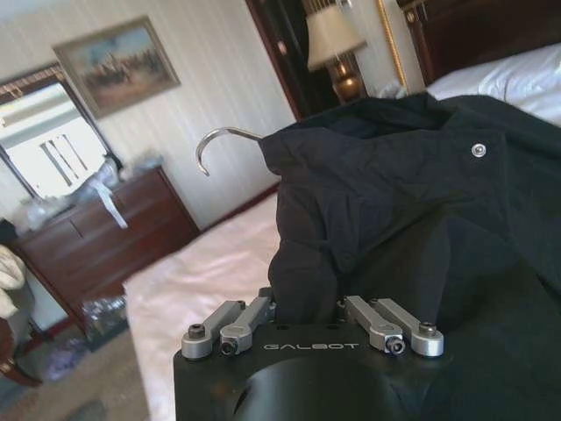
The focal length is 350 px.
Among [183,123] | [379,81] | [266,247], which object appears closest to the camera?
[266,247]

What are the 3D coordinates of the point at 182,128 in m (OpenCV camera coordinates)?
(-0.947, -0.823, 3.302)

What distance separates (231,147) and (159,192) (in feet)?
3.37

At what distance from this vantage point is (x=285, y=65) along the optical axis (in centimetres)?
356.5

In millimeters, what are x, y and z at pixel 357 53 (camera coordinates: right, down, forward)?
(575, -1223, 2622)

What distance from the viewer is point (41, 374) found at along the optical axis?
8.171ft

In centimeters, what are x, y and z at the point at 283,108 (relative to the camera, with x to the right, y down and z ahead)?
(2.0, -115.7, 376.6)

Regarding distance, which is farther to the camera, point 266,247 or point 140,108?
point 140,108

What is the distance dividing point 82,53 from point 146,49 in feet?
1.69

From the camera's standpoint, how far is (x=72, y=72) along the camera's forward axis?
2.82 m

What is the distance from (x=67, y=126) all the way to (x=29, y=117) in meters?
0.26

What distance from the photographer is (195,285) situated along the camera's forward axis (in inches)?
45.14

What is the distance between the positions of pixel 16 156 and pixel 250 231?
2421 millimetres

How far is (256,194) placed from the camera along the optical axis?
374.6cm

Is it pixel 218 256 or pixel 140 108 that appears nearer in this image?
pixel 218 256

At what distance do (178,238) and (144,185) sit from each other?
0.52 meters

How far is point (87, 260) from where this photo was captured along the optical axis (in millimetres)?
2628

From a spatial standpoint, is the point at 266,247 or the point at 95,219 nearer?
the point at 266,247

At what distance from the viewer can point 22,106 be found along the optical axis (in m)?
2.67

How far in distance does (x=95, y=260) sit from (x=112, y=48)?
1.79 m

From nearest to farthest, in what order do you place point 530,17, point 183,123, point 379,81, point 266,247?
point 266,247 < point 530,17 < point 379,81 < point 183,123

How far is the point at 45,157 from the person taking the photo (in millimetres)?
2778

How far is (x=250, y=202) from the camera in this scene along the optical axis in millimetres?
3711
